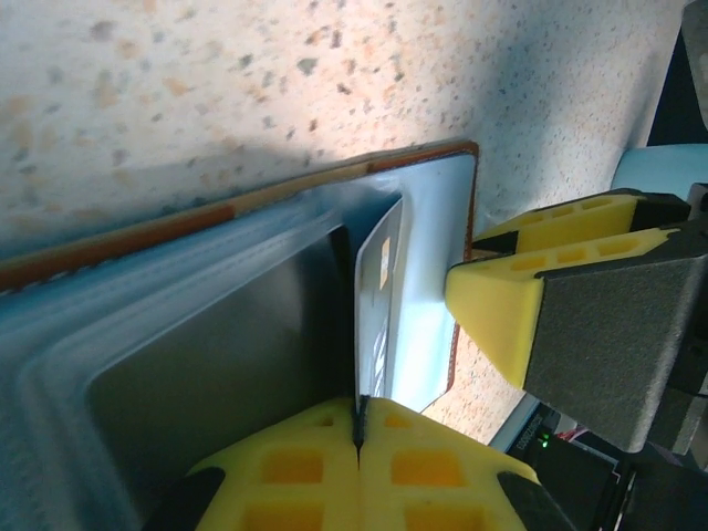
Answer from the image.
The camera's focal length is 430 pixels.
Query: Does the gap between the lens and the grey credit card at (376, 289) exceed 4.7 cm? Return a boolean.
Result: True
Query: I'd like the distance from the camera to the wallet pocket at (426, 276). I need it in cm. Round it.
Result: About 14 cm
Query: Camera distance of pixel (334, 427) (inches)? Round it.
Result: About 3 in
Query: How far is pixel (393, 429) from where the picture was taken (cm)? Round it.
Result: About 7 cm
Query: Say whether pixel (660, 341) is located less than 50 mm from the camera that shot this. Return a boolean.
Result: False
